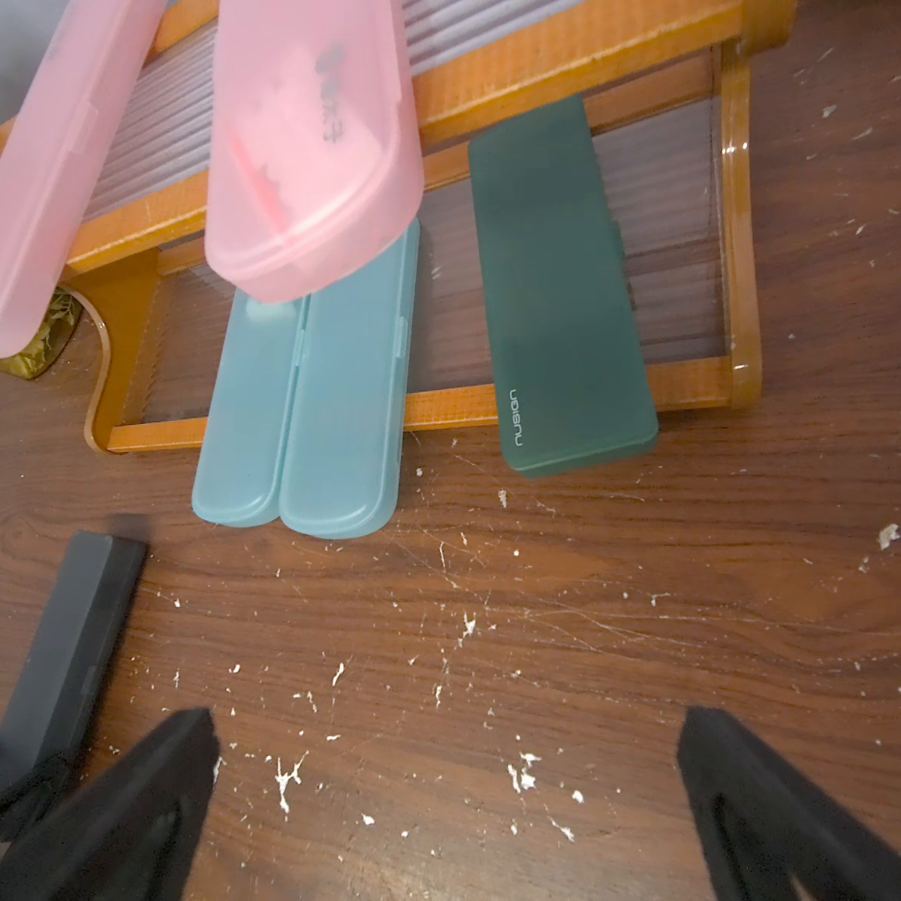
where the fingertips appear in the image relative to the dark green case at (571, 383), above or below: Below
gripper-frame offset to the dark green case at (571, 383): Right 0.066 m / up 0.010 m / forward 0.160 m
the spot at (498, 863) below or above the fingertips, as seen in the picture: Below
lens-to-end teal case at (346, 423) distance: 0.299 m
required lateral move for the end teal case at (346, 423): Left
